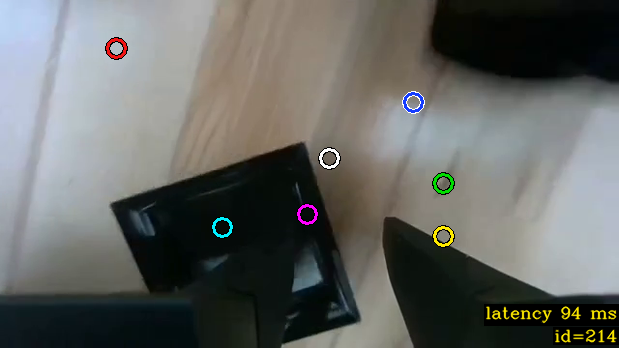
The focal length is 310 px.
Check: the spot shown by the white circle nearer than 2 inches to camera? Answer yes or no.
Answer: no
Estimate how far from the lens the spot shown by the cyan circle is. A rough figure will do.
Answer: 4 inches
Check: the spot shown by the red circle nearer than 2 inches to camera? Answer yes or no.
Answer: no
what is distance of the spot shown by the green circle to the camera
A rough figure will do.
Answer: 4 inches
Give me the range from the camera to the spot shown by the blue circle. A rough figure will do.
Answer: 4 inches
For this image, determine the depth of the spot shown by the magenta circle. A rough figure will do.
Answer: 4 inches
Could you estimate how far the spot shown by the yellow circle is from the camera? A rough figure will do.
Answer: 5 inches
